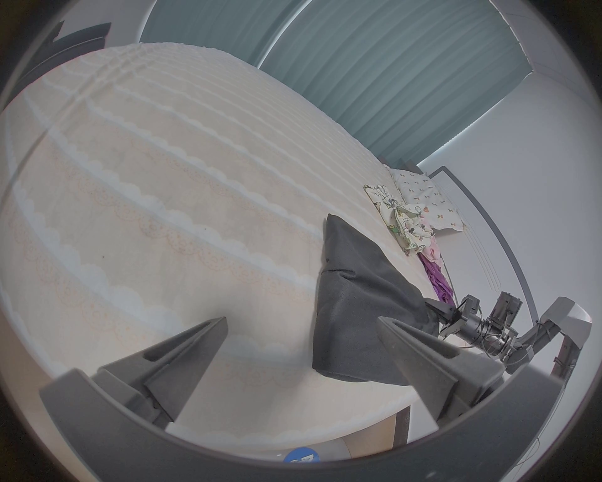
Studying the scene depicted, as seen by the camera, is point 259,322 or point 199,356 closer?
point 199,356

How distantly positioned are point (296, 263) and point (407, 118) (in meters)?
1.786

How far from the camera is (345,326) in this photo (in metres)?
0.147

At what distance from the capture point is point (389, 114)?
111.5 cm

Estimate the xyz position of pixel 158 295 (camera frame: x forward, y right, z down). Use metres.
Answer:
(0.086, -0.095, 0.037)

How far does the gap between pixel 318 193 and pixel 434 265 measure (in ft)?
1.821

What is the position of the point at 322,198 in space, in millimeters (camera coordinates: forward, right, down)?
(280, 41, -75)

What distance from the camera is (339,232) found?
213 mm

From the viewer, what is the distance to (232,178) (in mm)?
179

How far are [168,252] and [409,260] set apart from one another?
553 millimetres

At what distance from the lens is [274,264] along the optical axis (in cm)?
15.8

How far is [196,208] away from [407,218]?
547mm

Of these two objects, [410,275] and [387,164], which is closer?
[410,275]

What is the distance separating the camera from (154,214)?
107 mm

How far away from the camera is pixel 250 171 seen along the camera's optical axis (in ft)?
0.671

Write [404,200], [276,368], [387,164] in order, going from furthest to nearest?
[387,164] > [404,200] > [276,368]

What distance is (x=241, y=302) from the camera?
121 mm

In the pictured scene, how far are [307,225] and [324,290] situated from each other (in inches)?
3.57

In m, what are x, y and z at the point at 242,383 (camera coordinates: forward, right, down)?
(0.088, -0.040, 0.101)

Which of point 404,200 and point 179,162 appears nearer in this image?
point 179,162

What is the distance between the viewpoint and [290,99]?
2.010 ft

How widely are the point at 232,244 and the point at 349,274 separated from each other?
130 millimetres

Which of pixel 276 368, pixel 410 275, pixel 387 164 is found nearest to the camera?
pixel 276 368
